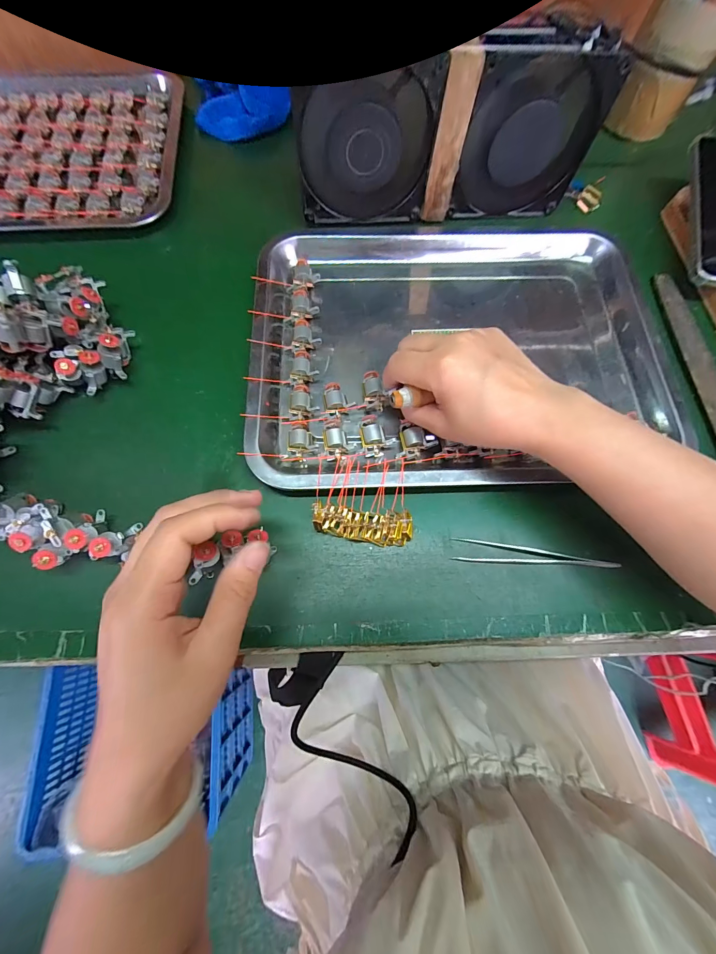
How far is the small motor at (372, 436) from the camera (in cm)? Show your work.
Edges: (369, 415), (379, 457)
Real size across the view ≈ 3.4 cm
Size in pixels = √((379 - 369)² + (457 - 415)²) = 43 px
Focal length ≈ 350 px
Depth = focal length × real size / size in pixels = 350 × 3.4 / 43 = 27.7 cm
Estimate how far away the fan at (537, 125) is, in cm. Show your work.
Edges: (450, 214), (625, 57)
Real size across the view ≈ 21.5 cm
Size in pixels = √((625 - 450)² + (214 - 57)²) = 235 px
Depth = focal length × real size / size in pixels = 350 × 21.5 / 235 = 32.0 cm
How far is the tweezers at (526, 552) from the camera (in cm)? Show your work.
Edges: (452, 538), (619, 568)
Real size across the view ≈ 12.4 cm
Size in pixels = √((619 - 452)² + (568 - 538)²) = 170 px
Depth = focal length × real size / size in pixels = 350 × 12.4 / 170 = 25.5 cm
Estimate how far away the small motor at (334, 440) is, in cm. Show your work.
Edges: (330, 420), (337, 457)
Real size across the view ≈ 3.0 cm
Size in pixels = √((337 - 330)² + (457 - 420)²) = 38 px
Depth = focal length × real size / size in pixels = 350 × 3.0 / 38 = 27.6 cm
